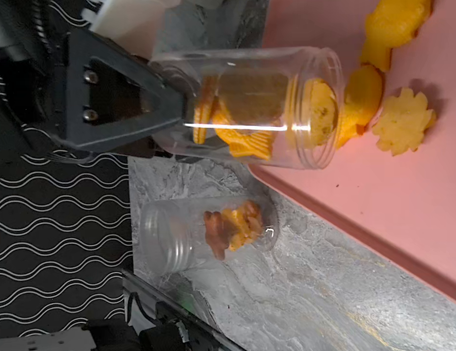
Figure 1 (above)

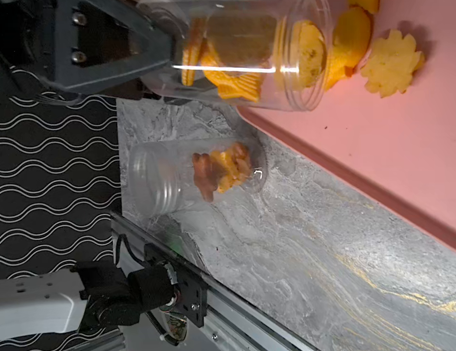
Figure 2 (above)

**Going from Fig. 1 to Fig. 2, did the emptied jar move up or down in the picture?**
Up

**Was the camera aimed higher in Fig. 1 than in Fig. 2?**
Yes

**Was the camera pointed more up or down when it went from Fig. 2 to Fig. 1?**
Up

